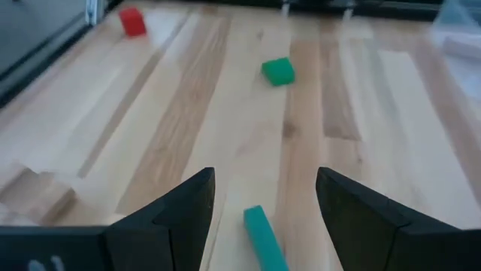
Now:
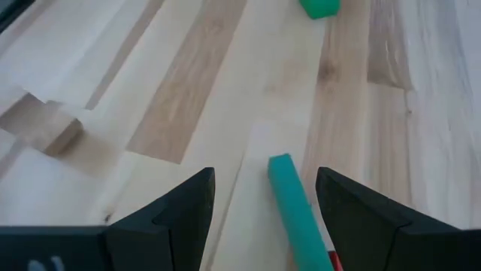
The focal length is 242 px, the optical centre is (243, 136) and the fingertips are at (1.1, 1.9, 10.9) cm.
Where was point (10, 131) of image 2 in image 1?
[7, 205]
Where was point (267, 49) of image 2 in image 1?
[238, 114]
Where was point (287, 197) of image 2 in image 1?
[261, 245]
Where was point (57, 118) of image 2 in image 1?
[52, 188]
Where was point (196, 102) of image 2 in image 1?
[178, 165]
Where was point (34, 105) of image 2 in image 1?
[30, 179]
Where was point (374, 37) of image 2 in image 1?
[326, 100]
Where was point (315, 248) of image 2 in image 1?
out of view
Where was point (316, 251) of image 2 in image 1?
out of view
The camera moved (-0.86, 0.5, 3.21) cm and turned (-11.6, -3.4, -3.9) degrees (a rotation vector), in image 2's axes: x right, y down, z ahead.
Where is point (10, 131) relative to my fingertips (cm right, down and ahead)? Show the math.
Match in image 1: (7, 205)
Lens distortion: small
With the camera's turn undone = (7, 205) rotated by (11.6, 3.4, 3.9) degrees = (37, 138)
Shift in x = 37 - 10 = 27 px
Pixels from centre = 37 - 243 = -206 px
Depth = (focal length × move right - pixels from centre × move ahead) / shift = (242 × (-0.86) - (-206) × 3.21) / 27 = (-208.12 - (-661.26)) / 27 = 453.14 / 27 = 16.8 cm
Right of the camera ≈ -16.5 cm
Down from the camera ≈ -0.3 cm
Offset = (right, down, depth) - fingertips = (-16.5, -0.3, 16.8) - (1.1, 1.9, 10.9) = (-17.6, -2.2, 5.9) cm
Between the fingers? no
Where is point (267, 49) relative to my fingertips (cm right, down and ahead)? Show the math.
Match in image 1: (238, 114)
Lens distortion: small, but the parallax is too slight for a reliable depth
Depth by eye ≈ 23.4 cm
Right of the camera = (x - centre x) × depth / focal length = (267 - 243) × 23.4 / 242 = 2.3 cm
Down from the camera = (y - centre y) × depth / focal length = (49 - 136) × 23.4 / 242 = -8.4 cm
Offset = (right, down, depth) - fingertips = (2.3, -8.4, 23.4) - (1.1, 1.9, 10.9) = (1.2, -10.3, 12.5) cm
Between the fingers? no
